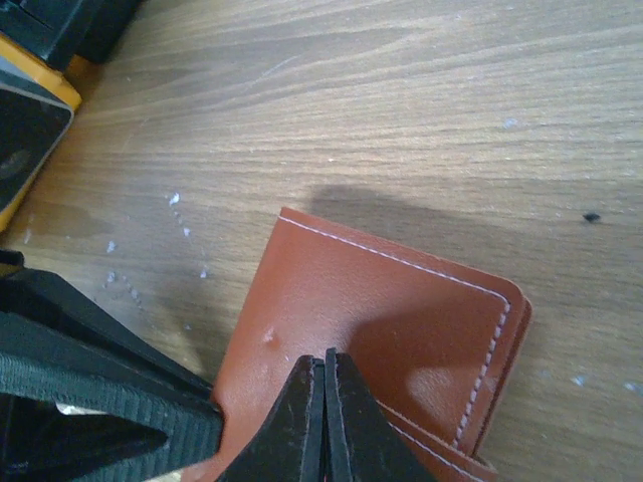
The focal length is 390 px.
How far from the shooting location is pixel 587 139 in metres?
0.098

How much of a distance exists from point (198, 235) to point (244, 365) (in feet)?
0.210

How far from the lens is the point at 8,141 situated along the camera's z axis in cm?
10.1

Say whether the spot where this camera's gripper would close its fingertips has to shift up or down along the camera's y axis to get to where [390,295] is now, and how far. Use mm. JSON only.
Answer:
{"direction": "up", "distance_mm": 20}

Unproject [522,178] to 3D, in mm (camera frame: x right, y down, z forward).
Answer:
(53, -17, 104)

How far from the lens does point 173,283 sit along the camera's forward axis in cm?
16.2

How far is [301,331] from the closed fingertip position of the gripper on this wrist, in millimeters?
17

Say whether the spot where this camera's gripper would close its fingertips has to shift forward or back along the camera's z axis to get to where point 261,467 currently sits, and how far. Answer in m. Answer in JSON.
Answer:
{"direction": "back", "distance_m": 0.044}

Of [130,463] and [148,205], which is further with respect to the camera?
[148,205]

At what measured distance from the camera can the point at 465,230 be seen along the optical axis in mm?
109

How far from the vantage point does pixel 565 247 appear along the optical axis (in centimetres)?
9.6

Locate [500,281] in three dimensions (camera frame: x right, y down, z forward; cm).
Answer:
(4.0, 0.9, 8.8)

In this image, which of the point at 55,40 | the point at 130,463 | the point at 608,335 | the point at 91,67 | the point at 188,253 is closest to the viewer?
the point at 608,335

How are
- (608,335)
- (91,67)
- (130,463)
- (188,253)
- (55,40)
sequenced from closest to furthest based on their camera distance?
(608,335), (130,463), (188,253), (55,40), (91,67)

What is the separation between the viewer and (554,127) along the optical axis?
10.3 cm

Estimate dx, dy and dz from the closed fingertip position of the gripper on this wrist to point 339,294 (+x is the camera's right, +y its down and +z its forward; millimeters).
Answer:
(4, -19, 10)

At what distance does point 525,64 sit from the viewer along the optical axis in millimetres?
110

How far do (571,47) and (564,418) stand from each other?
0.095 metres

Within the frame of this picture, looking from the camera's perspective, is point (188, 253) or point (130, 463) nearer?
point (130, 463)

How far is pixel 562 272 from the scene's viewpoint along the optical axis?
96 millimetres

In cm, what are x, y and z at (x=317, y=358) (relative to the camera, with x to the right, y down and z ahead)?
(-0.1, 2.9, 9.7)

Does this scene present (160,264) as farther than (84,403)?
Yes

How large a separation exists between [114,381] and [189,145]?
106 mm

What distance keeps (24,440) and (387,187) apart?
14.0 centimetres

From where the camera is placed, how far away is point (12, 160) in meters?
0.107

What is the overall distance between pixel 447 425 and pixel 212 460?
0.075m

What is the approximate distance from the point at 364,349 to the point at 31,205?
0.782 ft
